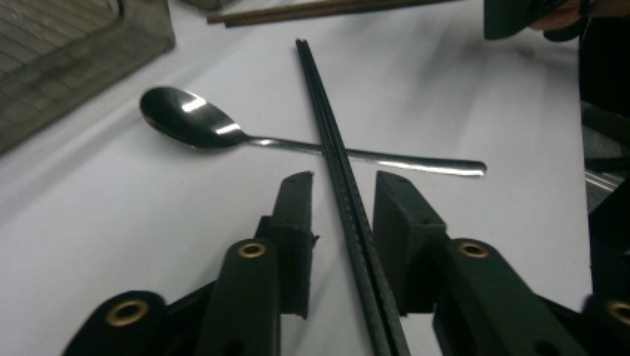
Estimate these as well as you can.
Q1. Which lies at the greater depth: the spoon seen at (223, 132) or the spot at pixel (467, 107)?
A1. I think the spot at pixel (467, 107).

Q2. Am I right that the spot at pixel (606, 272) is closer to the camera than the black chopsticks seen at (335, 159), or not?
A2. nope

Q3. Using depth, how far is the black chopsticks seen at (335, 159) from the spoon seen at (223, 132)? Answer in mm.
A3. Straight line: 59 millimeters.

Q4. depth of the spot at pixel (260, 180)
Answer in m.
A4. Somewhere near 0.160 meters.

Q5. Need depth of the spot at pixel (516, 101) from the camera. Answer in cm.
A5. Approximately 22.6 centimeters.

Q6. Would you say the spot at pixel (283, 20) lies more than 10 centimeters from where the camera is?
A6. yep

